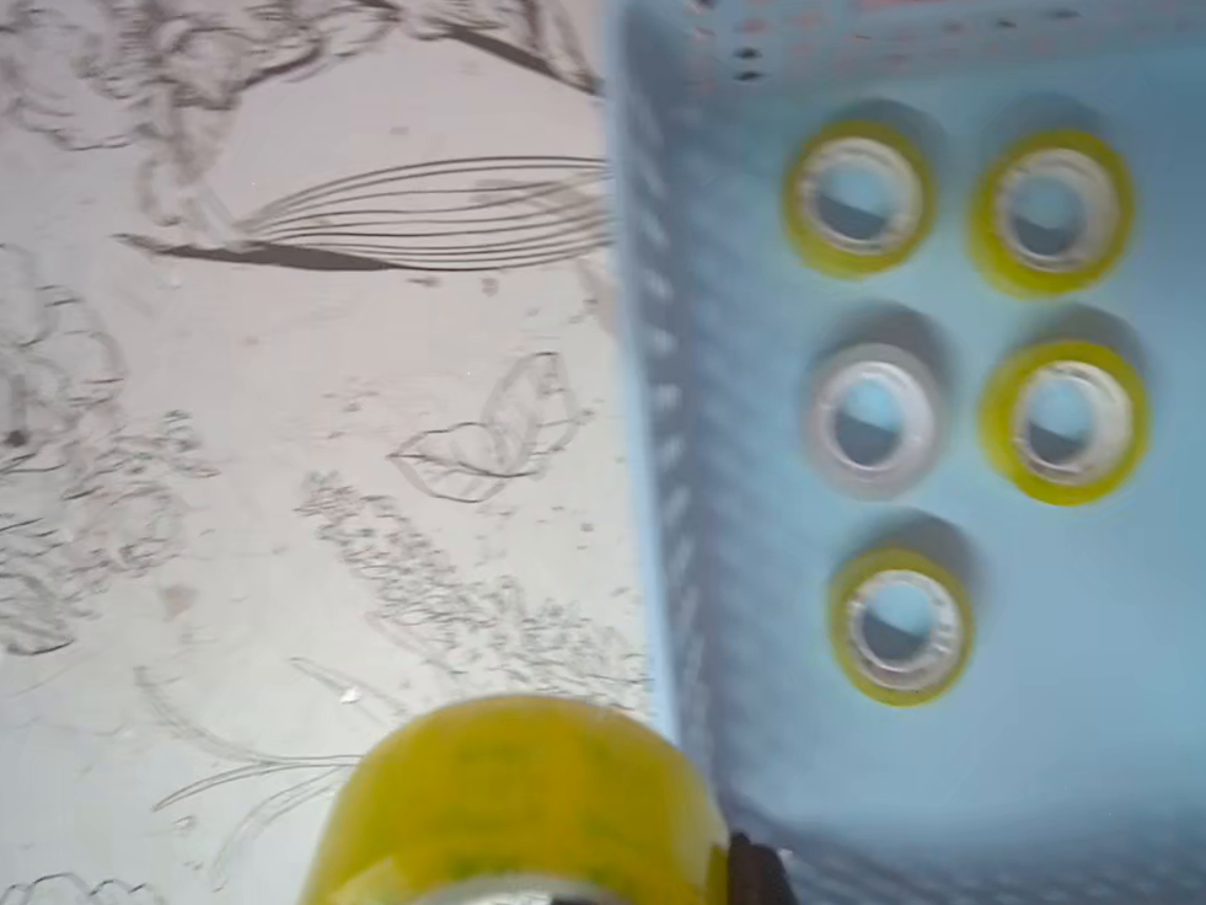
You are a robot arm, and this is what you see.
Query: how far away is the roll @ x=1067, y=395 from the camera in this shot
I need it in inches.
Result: Roughly 10.9 inches.
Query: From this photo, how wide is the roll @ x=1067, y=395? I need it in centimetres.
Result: About 5.1 centimetres across.
